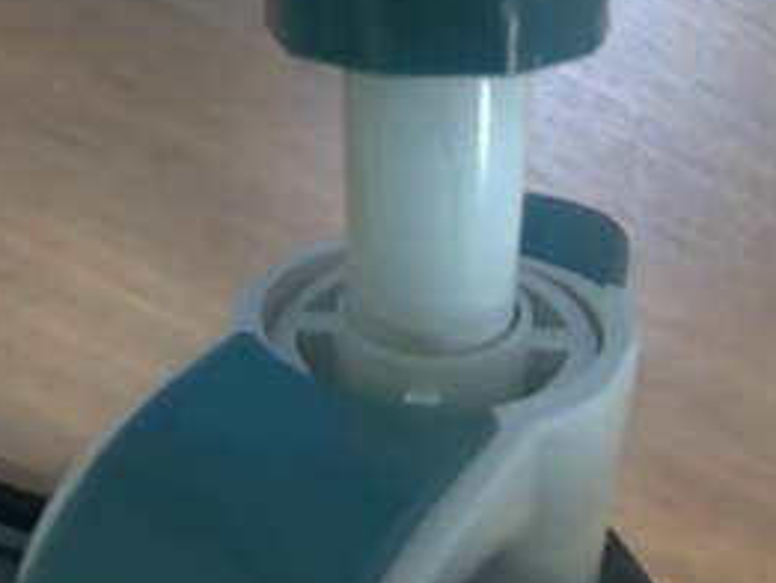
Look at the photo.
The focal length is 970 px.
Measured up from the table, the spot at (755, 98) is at 0 millimetres.
